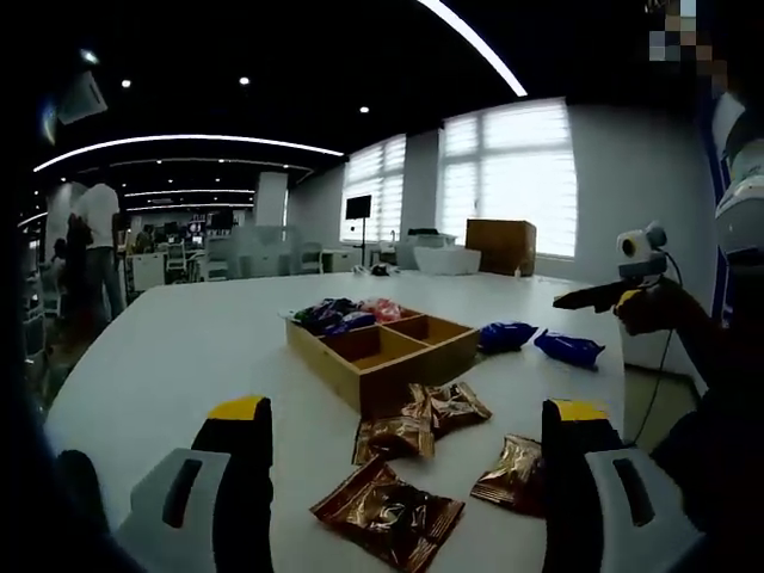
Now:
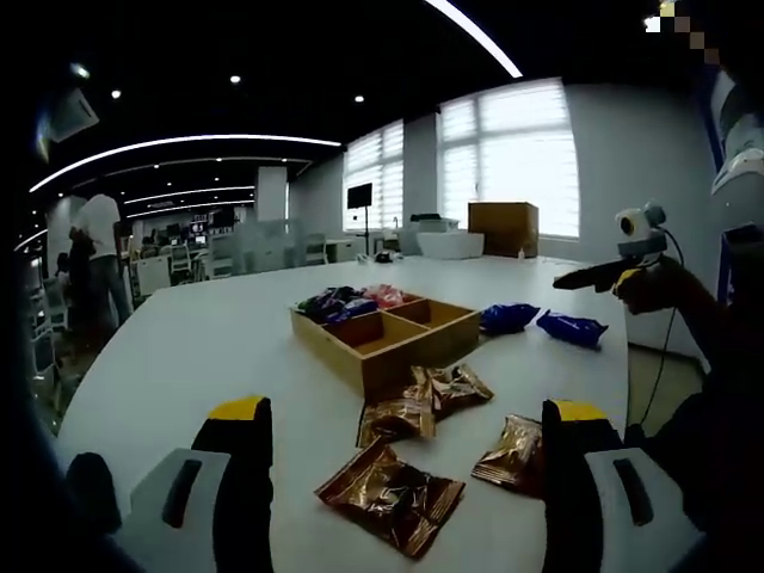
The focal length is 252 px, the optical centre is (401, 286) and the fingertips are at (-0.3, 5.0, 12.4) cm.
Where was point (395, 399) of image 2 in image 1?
[393, 416]
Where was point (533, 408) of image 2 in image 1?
[531, 428]
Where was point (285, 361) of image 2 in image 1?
[280, 371]
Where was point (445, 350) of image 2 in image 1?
[443, 367]
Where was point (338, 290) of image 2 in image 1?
[336, 302]
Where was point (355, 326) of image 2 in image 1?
[352, 339]
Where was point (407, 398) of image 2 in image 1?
[406, 416]
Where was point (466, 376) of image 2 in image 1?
[464, 395]
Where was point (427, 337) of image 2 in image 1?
[426, 354]
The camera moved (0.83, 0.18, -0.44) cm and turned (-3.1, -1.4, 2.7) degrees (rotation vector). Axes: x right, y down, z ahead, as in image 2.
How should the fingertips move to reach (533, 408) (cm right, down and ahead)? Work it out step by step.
Same point in image 1: (531, 428)
Lens distortion: too large to triangulate
Depth by eye ~ 19.9 cm
Right of the camera ~ 12.8 cm
Down from the camera ~ 11.9 cm
From the fingertips = (right, down, depth) - fingertips = (12.8, 11.9, 19.9) - (-0.3, 5.0, 12.4) = (13.1, 6.9, 7.5) cm
Between the fingers? no
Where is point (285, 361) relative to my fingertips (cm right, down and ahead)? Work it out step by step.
Same point in image 1: (280, 371)
Lens distortion: too large to triangulate
Depth by eye ~ 29.3 cm
Right of the camera ~ -15.1 cm
Down from the camera ~ 9.7 cm
From the fingertips = (right, down, depth) - fingertips = (-15.1, 9.7, 29.3) - (-0.3, 5.0, 12.4) = (-14.8, 4.7, 16.9) cm
Between the fingers? no
